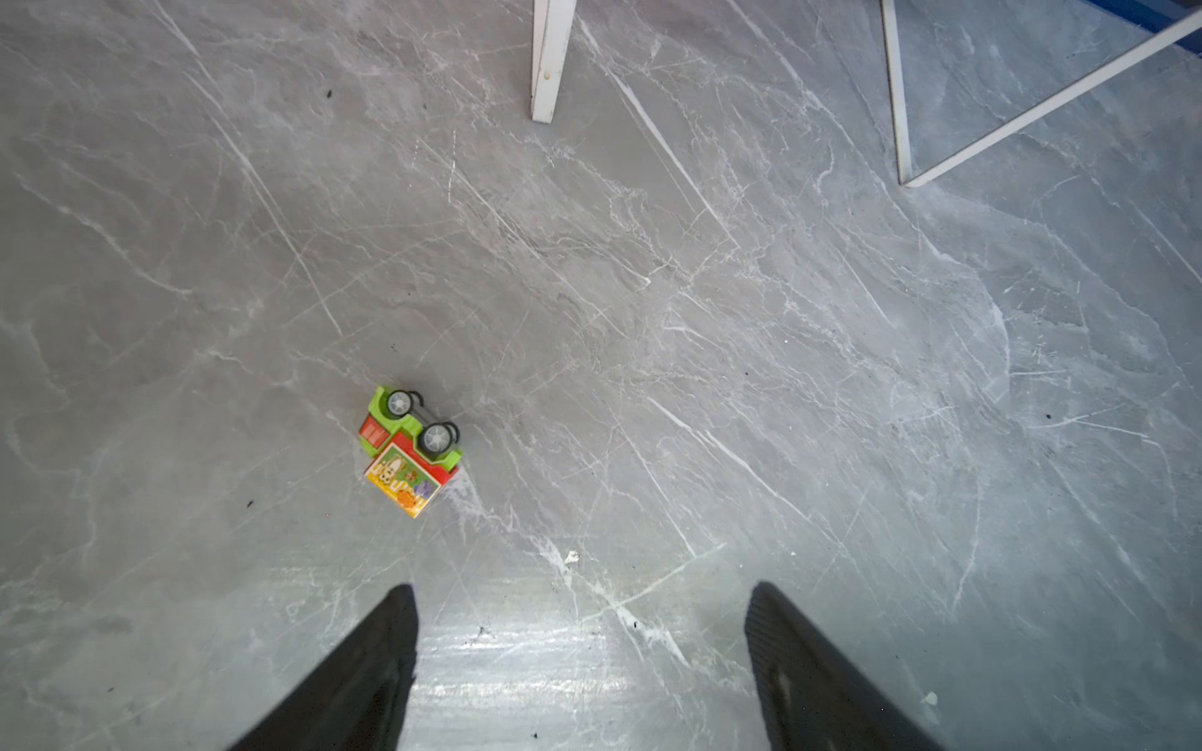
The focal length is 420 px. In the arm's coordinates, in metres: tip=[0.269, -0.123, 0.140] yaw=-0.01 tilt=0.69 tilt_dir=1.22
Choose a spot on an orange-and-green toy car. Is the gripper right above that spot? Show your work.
Orange-and-green toy car: pixel (410, 444)
Where the gripper would land: (515, 521)
Offset right in the picture: about -0.049 m
Offset up in the picture: about 0.036 m
Picture right, in the arm's axes = (cos(yaw), sin(yaw)) = (cos(-0.01), sin(-0.01)) = (1.000, -0.010)
Picture up, in the arm's axes = (-sin(yaw), cos(yaw)) = (0.010, 1.000)
Move = offset right * picture right + offset up * picture up = -0.049 * (1.000, -0.010) + 0.036 * (0.010, 1.000) = (-0.049, 0.036) m
Target = tip + move = (0.269, -0.123) + (-0.049, 0.036) = (0.220, -0.087) m
Length of the move = sqrt((-0.049)^2 + 0.036^2) = 0.061 m
Lined up (within 0.02 m)? 0.061 >= 0.02, so no
